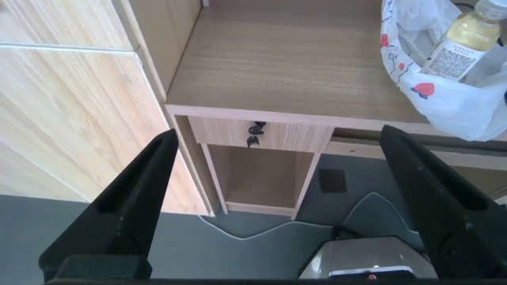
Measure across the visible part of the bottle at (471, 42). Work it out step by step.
Actual size ≈ 6.1 cm
Endpoints: (451, 25), (485, 53)
Size in the image = √((485 - 451)² + (53 - 25)²) = 44 px
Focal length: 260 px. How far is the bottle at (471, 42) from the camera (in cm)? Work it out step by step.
Depth = focal length × actual size / size in the image = 260 × 6.1 / 44 = 36.0 cm
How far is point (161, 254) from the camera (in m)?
1.029
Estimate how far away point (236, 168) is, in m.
1.083
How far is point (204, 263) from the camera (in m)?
1.011
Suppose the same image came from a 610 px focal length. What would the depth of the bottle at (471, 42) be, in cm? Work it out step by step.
Depth = focal length × actual size / size in the image = 610 × 6.1 / 44 = 84.6 cm
